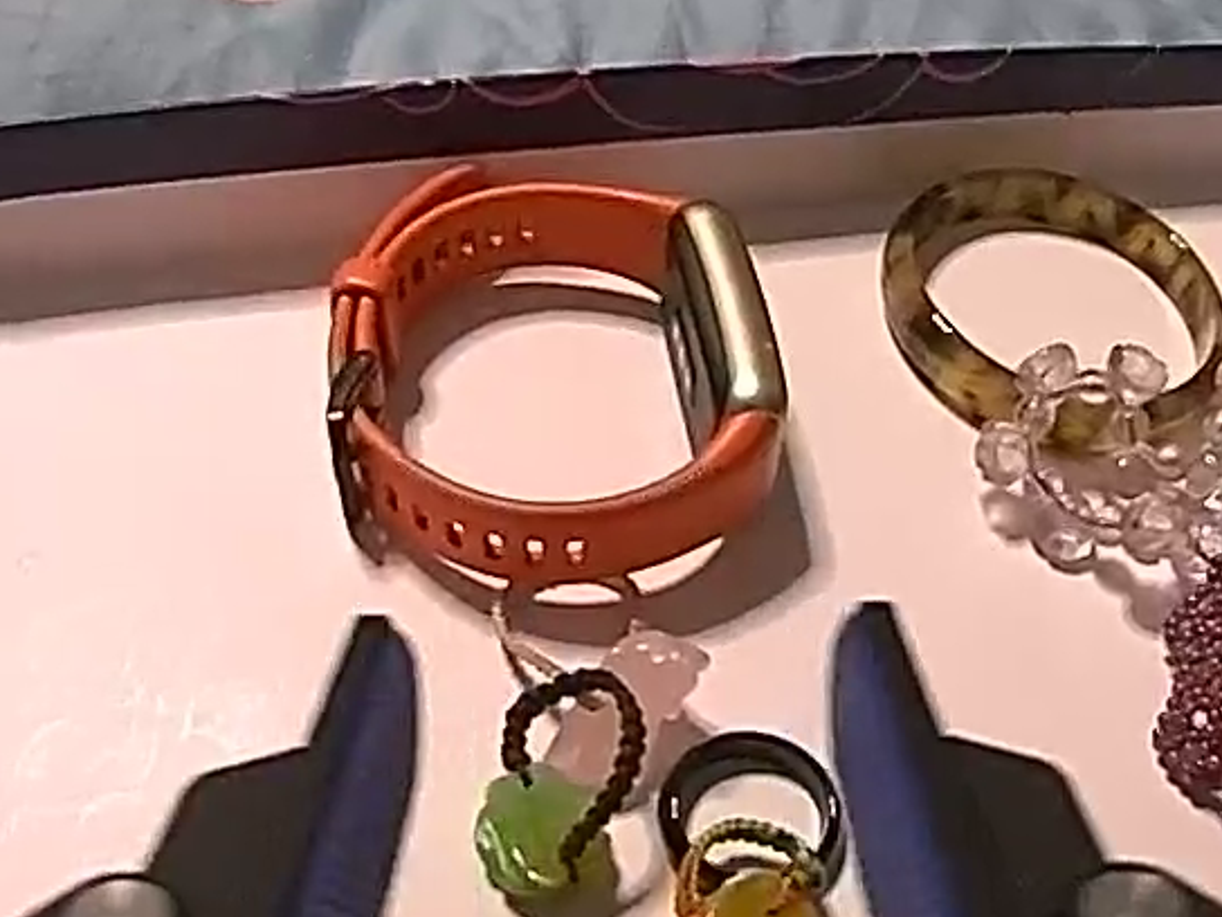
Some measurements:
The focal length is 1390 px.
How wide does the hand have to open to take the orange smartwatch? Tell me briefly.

6.0 centimeters

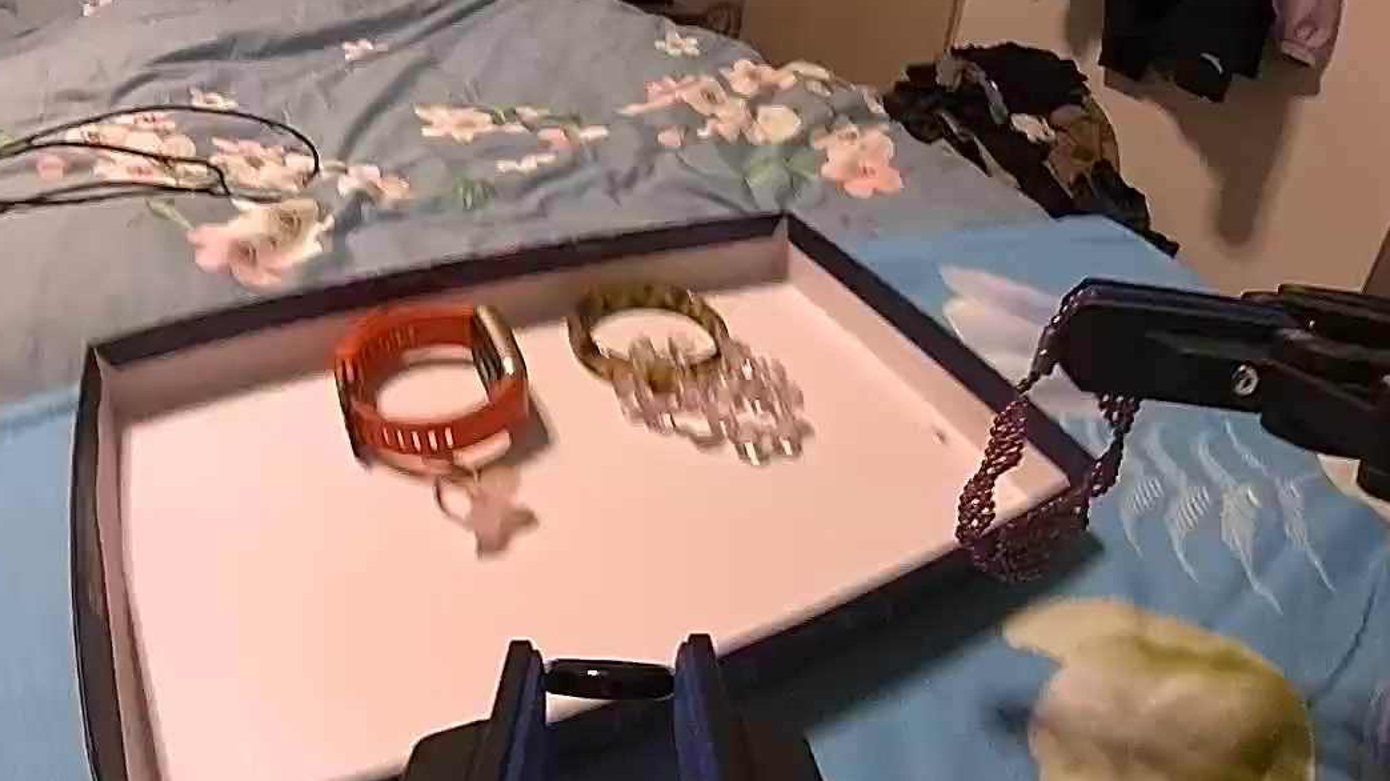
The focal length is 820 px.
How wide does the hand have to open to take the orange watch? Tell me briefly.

6.2 centimeters

